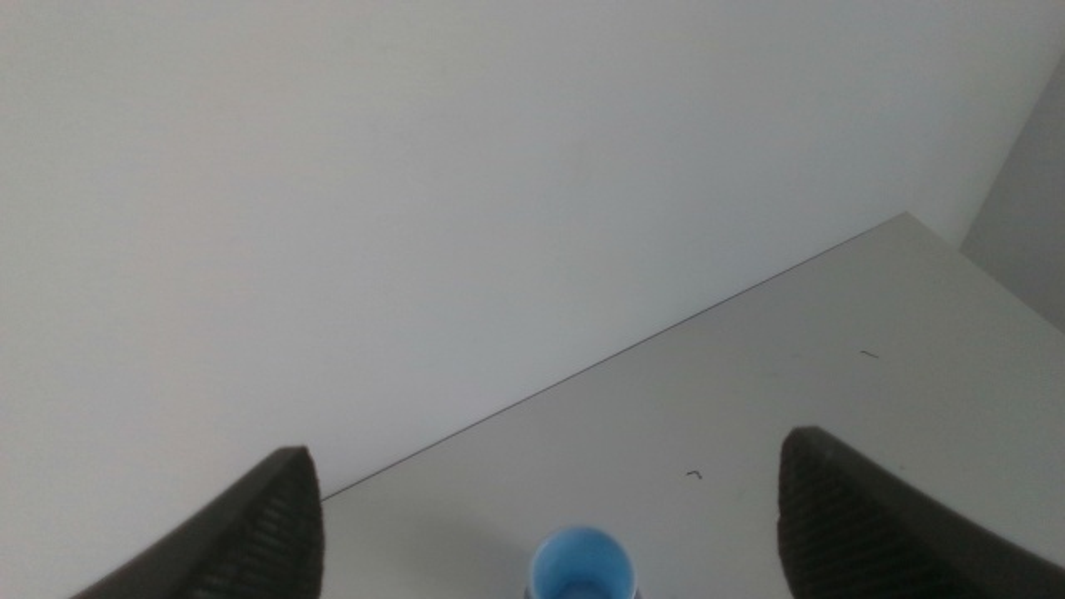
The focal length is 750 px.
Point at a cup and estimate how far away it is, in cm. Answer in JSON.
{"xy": [583, 566], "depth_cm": 52.6}
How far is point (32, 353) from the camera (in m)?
0.39
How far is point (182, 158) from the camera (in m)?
0.36
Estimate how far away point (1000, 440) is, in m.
0.64
